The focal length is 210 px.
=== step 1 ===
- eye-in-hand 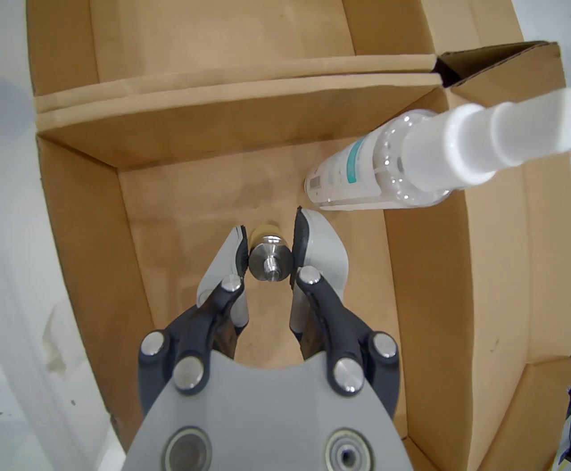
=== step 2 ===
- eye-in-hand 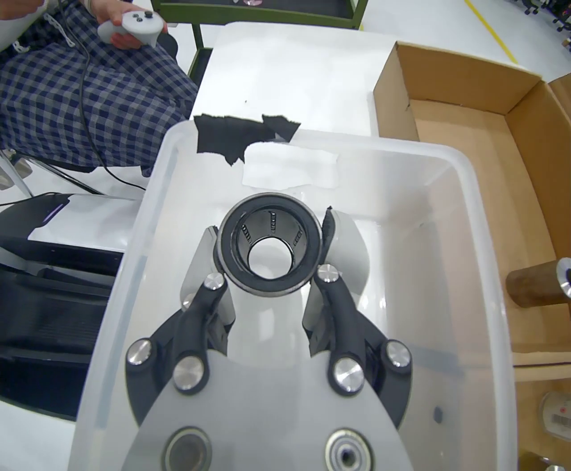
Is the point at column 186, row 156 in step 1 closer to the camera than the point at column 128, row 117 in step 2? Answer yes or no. yes
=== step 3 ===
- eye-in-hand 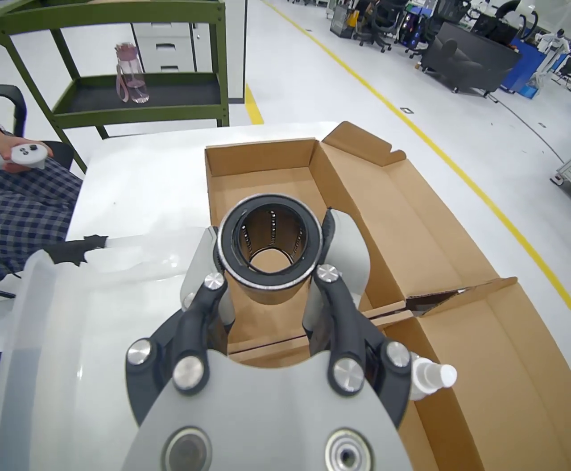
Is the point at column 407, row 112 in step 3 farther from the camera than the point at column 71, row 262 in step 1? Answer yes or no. yes
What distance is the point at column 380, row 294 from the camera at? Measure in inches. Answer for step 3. 11.2 inches
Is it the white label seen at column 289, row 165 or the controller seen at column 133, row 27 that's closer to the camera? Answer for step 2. the white label
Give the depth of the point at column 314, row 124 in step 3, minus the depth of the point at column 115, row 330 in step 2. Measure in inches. 17.7 inches
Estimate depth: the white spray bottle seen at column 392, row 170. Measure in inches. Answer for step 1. 3.2 inches
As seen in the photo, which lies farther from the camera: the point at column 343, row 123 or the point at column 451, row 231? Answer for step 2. the point at column 343, row 123
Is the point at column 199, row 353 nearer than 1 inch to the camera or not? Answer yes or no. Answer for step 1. no
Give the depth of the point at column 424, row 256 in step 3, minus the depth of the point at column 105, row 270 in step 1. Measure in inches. 8.4 inches
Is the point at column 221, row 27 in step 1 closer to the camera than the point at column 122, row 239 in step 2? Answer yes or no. yes
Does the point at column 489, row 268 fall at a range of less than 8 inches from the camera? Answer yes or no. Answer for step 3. no
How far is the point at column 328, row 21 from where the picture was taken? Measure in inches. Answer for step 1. 6.6 inches
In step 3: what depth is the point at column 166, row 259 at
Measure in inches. 10.9 inches
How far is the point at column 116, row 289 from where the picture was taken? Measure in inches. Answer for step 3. 11.6 inches
